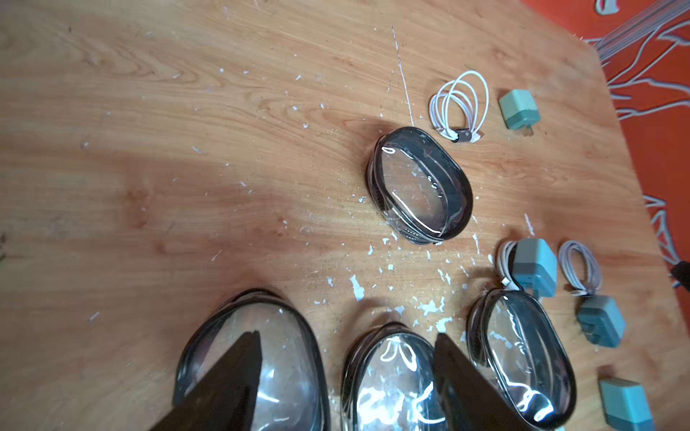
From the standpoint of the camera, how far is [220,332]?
0.443 feet

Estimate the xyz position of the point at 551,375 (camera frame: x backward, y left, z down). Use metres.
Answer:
(-0.226, -0.189, 0.147)

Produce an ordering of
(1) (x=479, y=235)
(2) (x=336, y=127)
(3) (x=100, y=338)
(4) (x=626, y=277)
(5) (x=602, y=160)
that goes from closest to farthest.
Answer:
1. (3) (x=100, y=338)
2. (2) (x=336, y=127)
3. (1) (x=479, y=235)
4. (4) (x=626, y=277)
5. (5) (x=602, y=160)

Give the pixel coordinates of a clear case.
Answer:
(287,335)

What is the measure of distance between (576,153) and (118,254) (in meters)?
0.59

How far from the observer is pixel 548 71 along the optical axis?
437 millimetres

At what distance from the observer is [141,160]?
0.538ft

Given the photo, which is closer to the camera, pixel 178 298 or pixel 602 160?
pixel 178 298

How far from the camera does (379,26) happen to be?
290 mm

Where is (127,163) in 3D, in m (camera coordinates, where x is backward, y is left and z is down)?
(-0.160, 0.147, -0.028)

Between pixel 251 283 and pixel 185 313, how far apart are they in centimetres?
4.1

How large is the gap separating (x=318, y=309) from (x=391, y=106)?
0.684ft

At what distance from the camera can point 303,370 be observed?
144 mm

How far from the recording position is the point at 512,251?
28.1 centimetres

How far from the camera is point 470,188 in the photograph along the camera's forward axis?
0.766 feet

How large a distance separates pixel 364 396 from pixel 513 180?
29.9 centimetres

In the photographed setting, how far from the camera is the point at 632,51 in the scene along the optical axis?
1.841 ft

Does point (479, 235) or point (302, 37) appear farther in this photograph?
point (479, 235)
